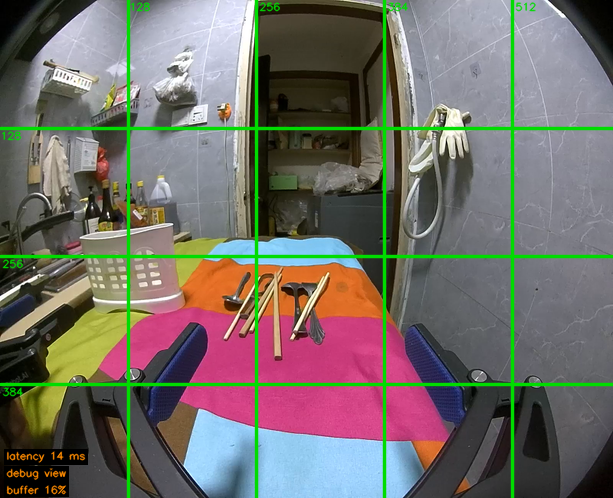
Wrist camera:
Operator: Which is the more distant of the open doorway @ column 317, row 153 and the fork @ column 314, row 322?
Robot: Looking at the open doorway @ column 317, row 153 and the fork @ column 314, row 322, the one further back is the open doorway.
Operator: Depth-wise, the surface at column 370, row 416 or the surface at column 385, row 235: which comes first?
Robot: Depth-wise, of the surface at column 370, row 416 and the surface at column 385, row 235, the nearer is the surface at column 370, row 416.
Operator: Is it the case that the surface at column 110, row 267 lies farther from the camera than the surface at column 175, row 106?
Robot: No.
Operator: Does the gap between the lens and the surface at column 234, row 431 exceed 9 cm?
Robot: Yes.
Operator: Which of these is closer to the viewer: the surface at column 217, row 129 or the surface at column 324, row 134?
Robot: Of the two, the surface at column 217, row 129 and the surface at column 324, row 134, the one nearest the camera is the surface at column 217, row 129.
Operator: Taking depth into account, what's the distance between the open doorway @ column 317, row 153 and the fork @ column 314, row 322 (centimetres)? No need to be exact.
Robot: The open doorway @ column 317, row 153 and the fork @ column 314, row 322 are 208 cm apart.
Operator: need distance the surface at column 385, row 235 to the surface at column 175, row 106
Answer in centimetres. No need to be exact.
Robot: From the surface at column 385, row 235 to the surface at column 175, row 106 it is 132 cm.
